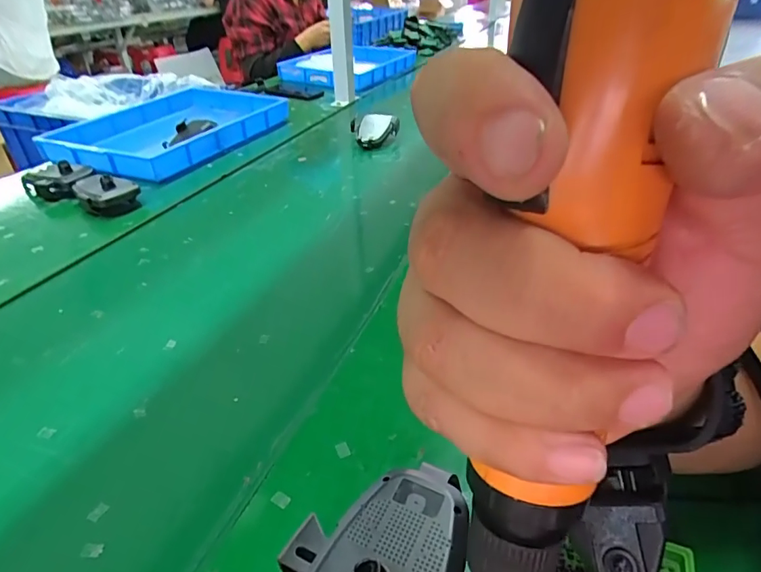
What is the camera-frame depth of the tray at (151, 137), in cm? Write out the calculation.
Edge pixels: (73, 163), (284, 98)
Physical size across the view ~ 43.1 cm
Size in the image = sqrt((284 - 73)**2 + (163 - 98)**2) = 221 px
Focal length ~ 470 px
Distance from the camera = focal length * physical size / size in the image = 470 * 43.1 / 221 = 91.7 cm
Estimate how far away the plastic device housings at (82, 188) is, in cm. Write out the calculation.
Edge pixels: (27, 172), (140, 206)
Physical size across the view ~ 17.8 cm
Size in the image = sqrt((140 - 27)**2 + (206 - 172)**2) = 118 px
Distance from the camera = focal length * physical size / size in the image = 470 * 17.8 / 118 = 70.9 cm
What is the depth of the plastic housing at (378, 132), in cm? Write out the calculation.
Edge pixels: (350, 126), (399, 126)
Physical size across the view ~ 9.5 cm
Size in the image = 399 - 350 = 49 px
Distance from the camera = focal length * physical size / size in the image = 470 * 9.5 / 49 = 91.1 cm
